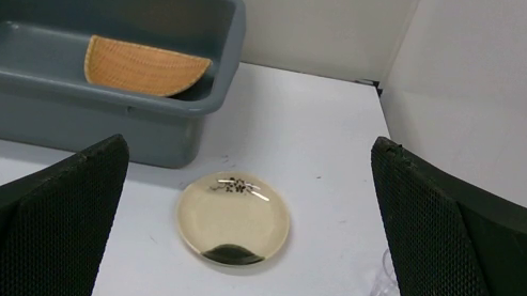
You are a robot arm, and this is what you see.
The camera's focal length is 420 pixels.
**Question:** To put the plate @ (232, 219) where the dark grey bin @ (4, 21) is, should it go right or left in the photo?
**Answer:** Left

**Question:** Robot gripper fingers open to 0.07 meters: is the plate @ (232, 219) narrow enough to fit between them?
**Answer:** No

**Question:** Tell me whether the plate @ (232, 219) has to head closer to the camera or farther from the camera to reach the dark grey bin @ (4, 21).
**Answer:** Farther

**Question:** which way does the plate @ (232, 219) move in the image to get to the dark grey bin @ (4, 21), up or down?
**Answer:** Up

